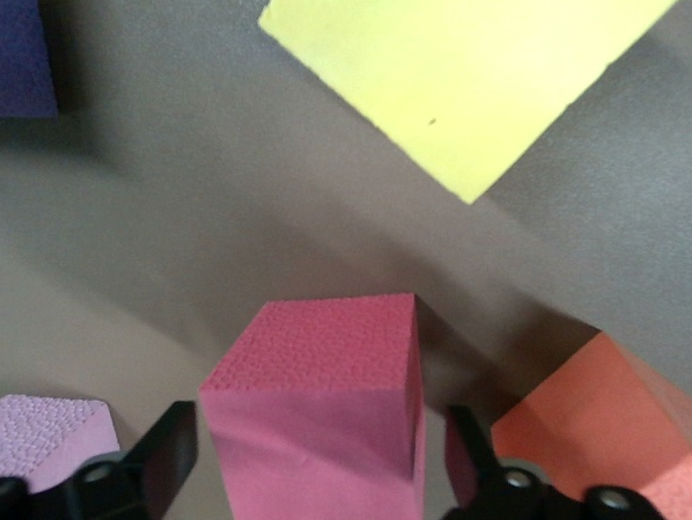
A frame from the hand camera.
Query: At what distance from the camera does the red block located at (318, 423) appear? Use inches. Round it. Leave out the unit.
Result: 5
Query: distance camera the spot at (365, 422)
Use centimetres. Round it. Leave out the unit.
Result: 12
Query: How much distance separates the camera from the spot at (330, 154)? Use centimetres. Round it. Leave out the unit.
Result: 16
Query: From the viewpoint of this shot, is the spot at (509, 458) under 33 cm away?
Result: Yes.
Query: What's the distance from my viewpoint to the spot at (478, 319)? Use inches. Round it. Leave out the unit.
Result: 7
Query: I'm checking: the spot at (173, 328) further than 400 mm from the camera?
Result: No.
